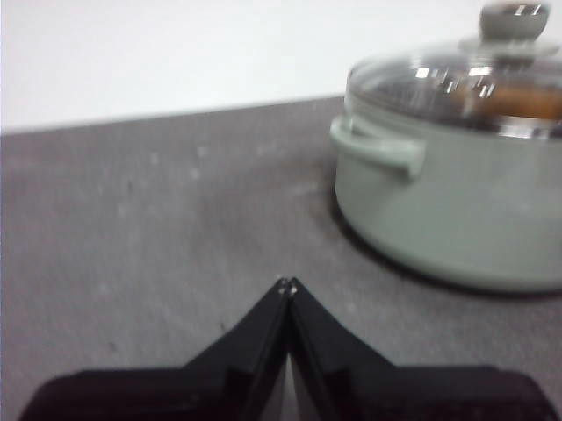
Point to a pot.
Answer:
449,219
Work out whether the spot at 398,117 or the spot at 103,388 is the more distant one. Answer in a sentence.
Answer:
That's the spot at 398,117.
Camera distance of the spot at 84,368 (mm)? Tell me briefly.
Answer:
Approximately 252 millimetres.
